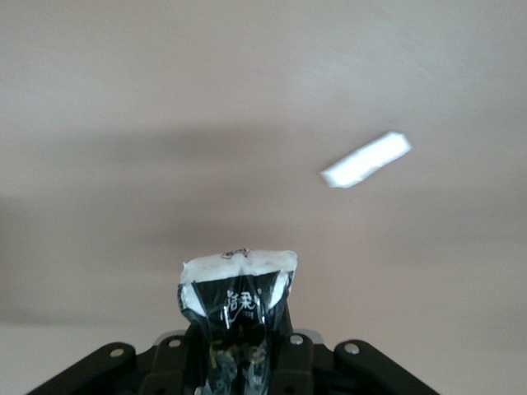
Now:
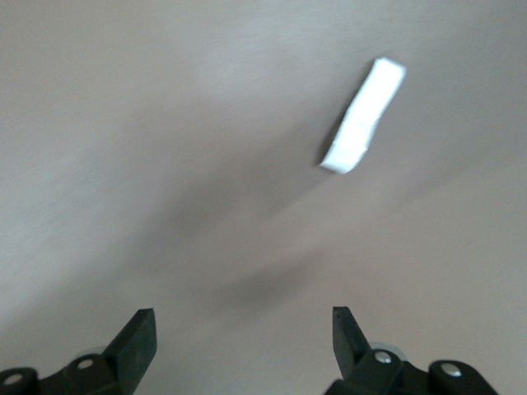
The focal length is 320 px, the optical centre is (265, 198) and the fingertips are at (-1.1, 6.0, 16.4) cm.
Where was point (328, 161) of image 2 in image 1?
[327, 173]
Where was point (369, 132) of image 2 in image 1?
[367, 170]
